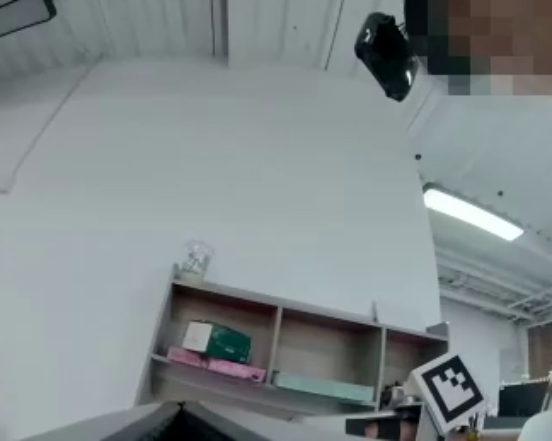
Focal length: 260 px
- How far from the camera would you say the shelf at (292, 355) is? A rough figure will do.
- approximately 732 mm
- How far from the camera would you say pixel (48, 373) is? A rough figure will do.
- approximately 496 mm
- How far from the camera would you say pixel (58, 235) is? A rough figure will do.
- approximately 760 mm
- How far from the camera would you say pixel (143, 305) is? A rough figure will do.
- approximately 707 mm
- How far from the camera would you say pixel (380, 423) is? A rough figure will do.
- approximately 205 mm
- How far from the camera would you say pixel (271, 411) is? A rough figure will do.
- approximately 625 mm
- Give me the direct distance from the shelf at (292, 355) to pixel (48, 373). A rough figure will do.
- approximately 803 mm
- Give the 3D distance separating pixel (143, 305) and pixel (135, 58). A rough figure will do.
- approximately 1760 mm
